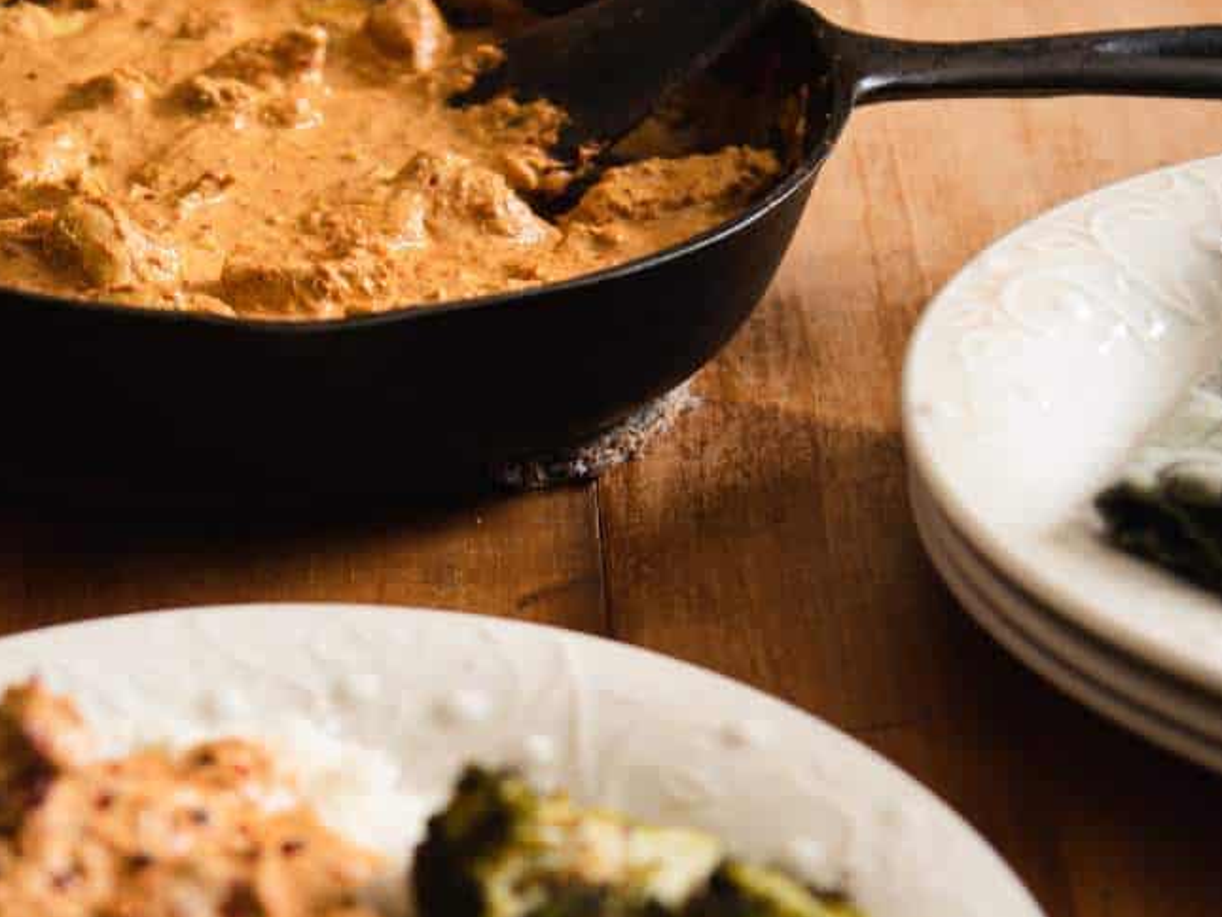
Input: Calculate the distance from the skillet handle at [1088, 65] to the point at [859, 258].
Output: The distance is about 0.116m.
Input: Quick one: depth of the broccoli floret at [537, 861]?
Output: It's 0.597m away.
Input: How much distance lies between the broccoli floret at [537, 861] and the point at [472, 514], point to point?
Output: About 0.185m.
